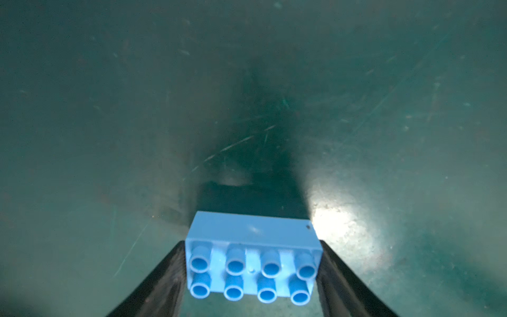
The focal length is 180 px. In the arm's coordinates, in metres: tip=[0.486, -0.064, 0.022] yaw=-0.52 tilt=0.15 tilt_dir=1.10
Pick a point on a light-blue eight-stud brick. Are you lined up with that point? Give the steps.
Light-blue eight-stud brick: at (252, 263)
Where the gripper would land: (251, 255)
Error right in the image: about 0.000 m
Error up in the image: about 0.009 m, ignoring height (the point only appears below the landing spot because of the viewpoint)
Image right, in the arm's axes = (cos(yaw), sin(yaw)) = (cos(-0.52), sin(-0.52)) = (0.868, -0.497)
Image up, in the arm's axes = (-sin(yaw), cos(yaw)) = (0.497, 0.868)
Move = error right * image right + error up * image up = 0.000 * (0.868, -0.497) + 0.009 * (0.497, 0.868) = (0.004, 0.008) m
Target = tip + move = (0.486, -0.064) + (0.004, 0.008) = (0.490, -0.056) m
Distance to move = sqrt(0.004^2 + 0.008^2) = 0.009 m
Lined up (within 0.02 m)? 0.009 < 0.02, so yes
